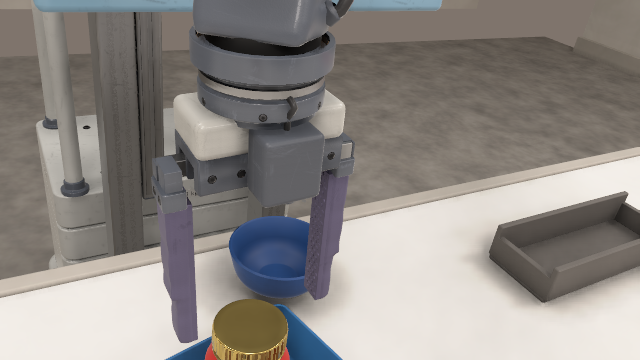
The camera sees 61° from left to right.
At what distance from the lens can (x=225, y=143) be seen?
0.256m

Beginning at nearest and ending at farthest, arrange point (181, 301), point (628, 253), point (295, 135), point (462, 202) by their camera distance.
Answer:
point (295, 135) → point (181, 301) → point (628, 253) → point (462, 202)

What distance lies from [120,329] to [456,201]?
49.7cm

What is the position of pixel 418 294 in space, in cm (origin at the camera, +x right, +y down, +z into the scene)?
(11.1, 12.9, 61.3)

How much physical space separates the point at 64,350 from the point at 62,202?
0.621m

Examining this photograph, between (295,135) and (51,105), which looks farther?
(51,105)

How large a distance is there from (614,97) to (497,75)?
864mm

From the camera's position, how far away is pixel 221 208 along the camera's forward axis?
122.7 cm

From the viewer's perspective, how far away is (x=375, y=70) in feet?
12.704

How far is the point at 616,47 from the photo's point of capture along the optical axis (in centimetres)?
487.3

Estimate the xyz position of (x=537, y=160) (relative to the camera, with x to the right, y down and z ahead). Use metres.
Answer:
(1.167, -0.105, 2.914)

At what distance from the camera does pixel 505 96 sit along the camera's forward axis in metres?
3.747

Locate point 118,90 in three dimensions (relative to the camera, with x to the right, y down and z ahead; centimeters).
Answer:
(-32.1, -14.3, 86.6)

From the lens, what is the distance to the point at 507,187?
2.821ft

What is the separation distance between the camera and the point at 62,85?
0.947 metres

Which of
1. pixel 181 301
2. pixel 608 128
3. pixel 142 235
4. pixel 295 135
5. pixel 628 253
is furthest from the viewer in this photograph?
pixel 608 128

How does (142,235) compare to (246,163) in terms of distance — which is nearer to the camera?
(246,163)

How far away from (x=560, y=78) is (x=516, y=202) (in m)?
3.909

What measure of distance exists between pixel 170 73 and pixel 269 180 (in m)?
3.258

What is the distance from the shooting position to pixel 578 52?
16.564 feet

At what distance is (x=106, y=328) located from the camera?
514 mm

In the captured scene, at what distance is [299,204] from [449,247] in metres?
1.567

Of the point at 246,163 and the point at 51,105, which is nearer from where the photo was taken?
the point at 246,163
